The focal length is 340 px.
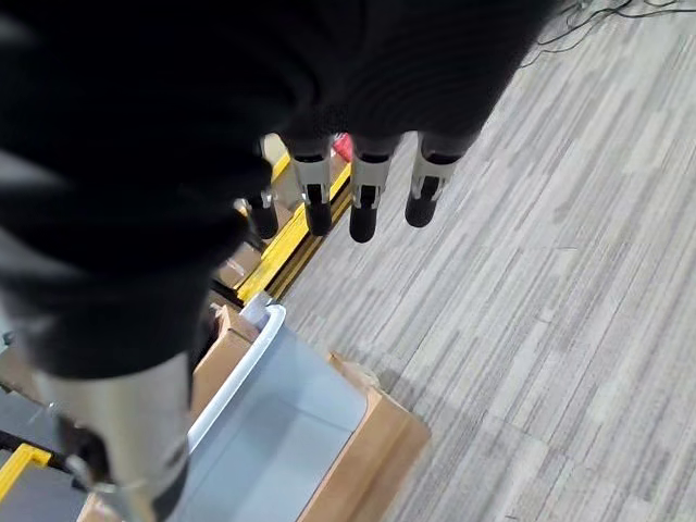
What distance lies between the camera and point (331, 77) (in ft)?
0.255

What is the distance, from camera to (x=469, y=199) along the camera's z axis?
1236 millimetres

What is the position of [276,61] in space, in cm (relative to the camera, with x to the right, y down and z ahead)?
(-1.1, -4.1, 6.6)

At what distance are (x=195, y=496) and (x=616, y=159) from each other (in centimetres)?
121.6

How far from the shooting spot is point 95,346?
0.253ft

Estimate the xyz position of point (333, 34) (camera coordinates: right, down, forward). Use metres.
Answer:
(0.000, -0.049, 0.070)

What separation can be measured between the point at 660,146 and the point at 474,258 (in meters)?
0.479

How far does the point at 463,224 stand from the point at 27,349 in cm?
122.9

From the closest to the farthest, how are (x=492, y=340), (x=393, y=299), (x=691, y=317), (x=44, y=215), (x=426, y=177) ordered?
1. (x=44, y=215)
2. (x=426, y=177)
3. (x=691, y=317)
4. (x=492, y=340)
5. (x=393, y=299)

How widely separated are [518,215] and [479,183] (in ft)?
1.017

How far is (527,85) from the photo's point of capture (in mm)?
1428

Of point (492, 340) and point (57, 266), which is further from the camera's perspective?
point (492, 340)

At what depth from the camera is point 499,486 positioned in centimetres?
60.8

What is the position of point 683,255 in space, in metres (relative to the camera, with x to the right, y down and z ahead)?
(0.636, -0.040, 0.610)

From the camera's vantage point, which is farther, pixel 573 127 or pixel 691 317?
pixel 573 127

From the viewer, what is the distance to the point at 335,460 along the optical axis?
2.465ft

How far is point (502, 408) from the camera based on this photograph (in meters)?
0.691

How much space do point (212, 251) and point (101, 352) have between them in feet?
0.114

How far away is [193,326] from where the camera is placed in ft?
0.287

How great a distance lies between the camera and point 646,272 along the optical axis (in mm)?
641

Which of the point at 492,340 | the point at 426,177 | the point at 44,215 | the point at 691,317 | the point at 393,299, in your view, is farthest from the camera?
the point at 393,299

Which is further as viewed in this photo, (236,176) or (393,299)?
(393,299)

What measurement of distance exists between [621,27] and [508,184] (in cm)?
71.7
